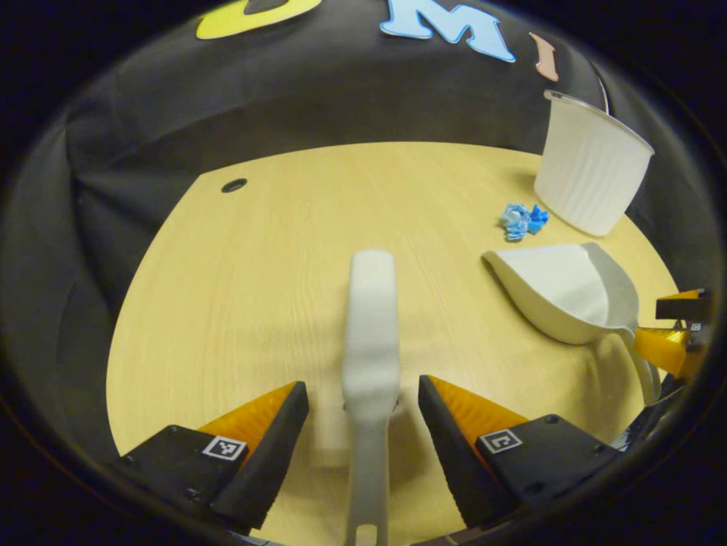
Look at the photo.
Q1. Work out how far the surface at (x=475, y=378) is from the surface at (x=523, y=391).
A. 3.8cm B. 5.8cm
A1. B

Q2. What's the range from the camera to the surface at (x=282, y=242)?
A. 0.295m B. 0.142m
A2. A

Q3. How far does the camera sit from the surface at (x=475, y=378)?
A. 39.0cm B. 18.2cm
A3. B

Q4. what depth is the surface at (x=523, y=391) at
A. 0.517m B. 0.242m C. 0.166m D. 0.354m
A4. C

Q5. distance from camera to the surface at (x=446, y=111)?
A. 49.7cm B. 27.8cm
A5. A

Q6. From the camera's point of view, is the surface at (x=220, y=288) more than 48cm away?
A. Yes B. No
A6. B

